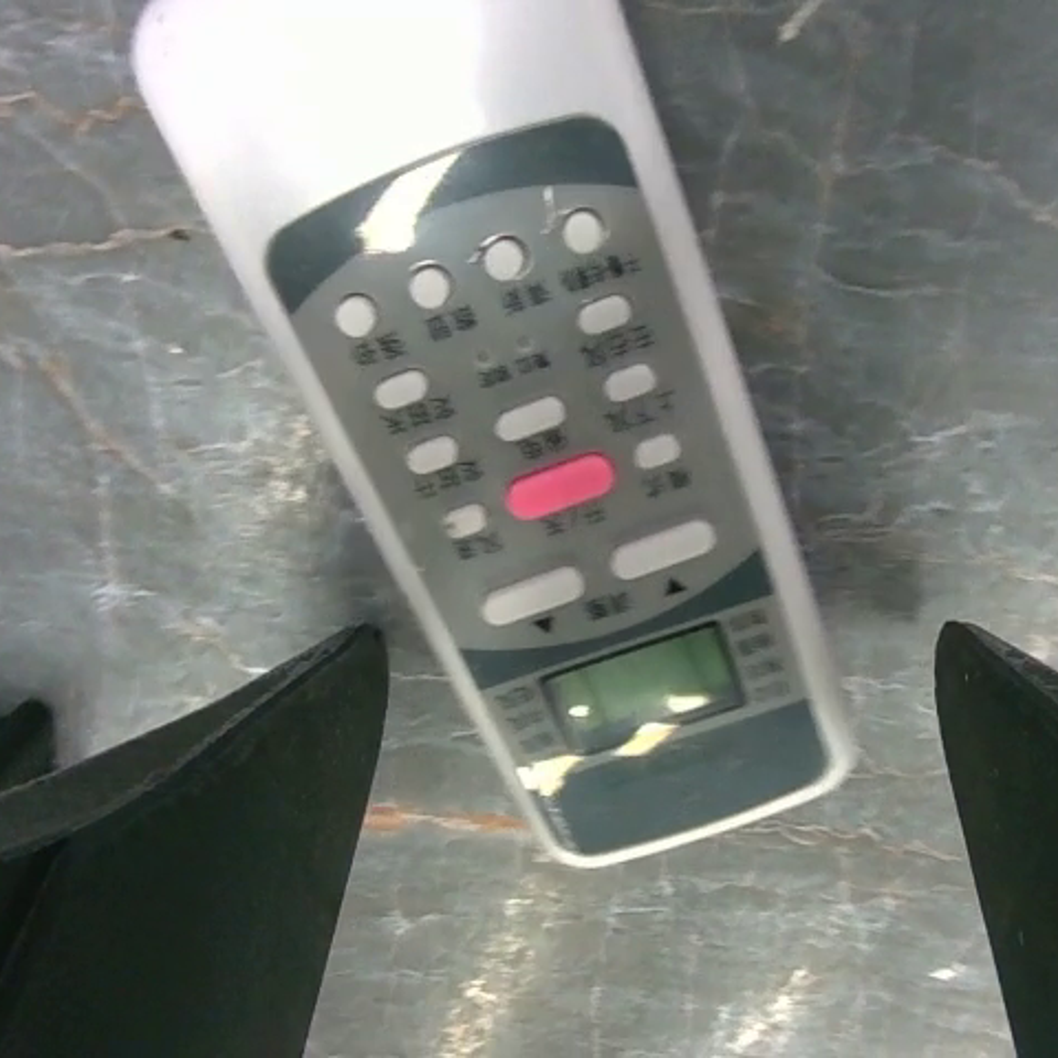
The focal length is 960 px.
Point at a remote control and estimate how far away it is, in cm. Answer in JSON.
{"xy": [417, 144], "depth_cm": 10.1}
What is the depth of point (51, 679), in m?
0.150
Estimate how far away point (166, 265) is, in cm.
12.6
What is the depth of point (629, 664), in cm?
13.3
